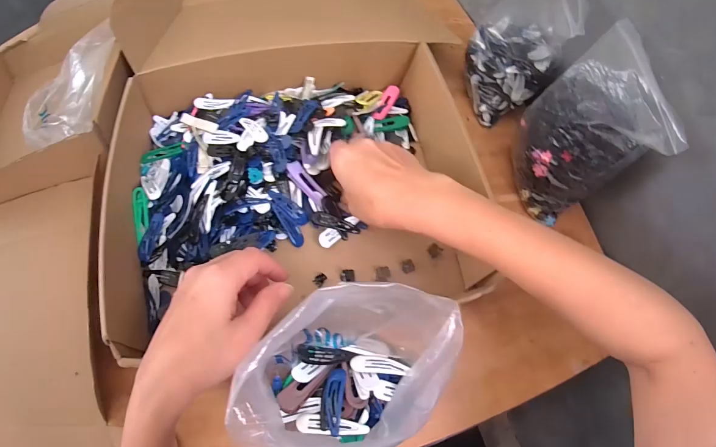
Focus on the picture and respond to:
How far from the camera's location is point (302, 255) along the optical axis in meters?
0.342

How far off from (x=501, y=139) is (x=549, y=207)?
10.8cm

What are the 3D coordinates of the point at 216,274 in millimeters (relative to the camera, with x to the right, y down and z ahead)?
(-91, 31, 228)

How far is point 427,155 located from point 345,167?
0.427 feet

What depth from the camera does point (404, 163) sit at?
285 millimetres

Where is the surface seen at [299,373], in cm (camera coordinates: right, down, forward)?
(-4.2, 9.8, 23.3)

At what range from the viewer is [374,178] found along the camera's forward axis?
0.275 m

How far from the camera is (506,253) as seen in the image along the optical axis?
228 millimetres

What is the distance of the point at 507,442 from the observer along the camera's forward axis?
0.705 metres

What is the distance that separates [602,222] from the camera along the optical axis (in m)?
0.384

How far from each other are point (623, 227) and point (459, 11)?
448 millimetres

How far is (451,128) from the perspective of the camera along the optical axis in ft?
1.094

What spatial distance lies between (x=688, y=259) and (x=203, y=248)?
1.530 feet

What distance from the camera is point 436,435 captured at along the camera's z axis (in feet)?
0.931

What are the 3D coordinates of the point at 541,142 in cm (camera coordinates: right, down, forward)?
(18.0, -8.3, 33.6)

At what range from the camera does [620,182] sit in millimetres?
342

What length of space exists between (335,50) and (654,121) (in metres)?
0.345

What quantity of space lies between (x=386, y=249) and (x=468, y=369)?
136 millimetres
